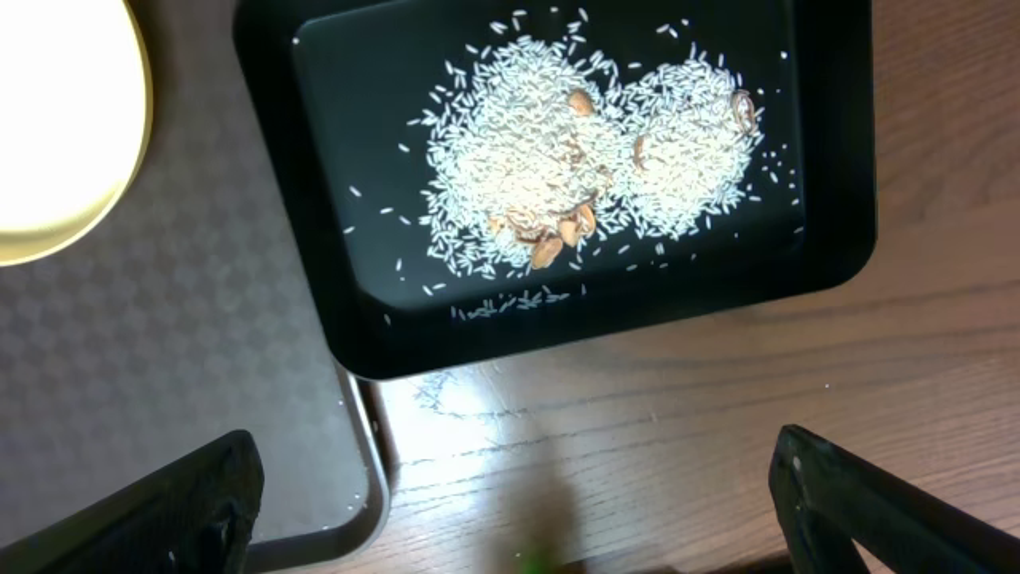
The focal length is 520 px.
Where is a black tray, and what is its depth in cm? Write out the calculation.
Location: (341, 58)
Opposite edges: (281, 189), (874, 189)
Size in the image = 874 - 281 = 593 px
Actual size ≈ 28.6 cm
Distance = focal length · actual size / size in the image = 520 · 28.6 / 593 = 25.1 cm
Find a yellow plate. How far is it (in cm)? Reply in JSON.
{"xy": [75, 94], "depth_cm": 25.2}
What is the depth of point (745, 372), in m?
0.308
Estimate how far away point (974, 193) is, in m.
0.286
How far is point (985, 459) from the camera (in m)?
0.330
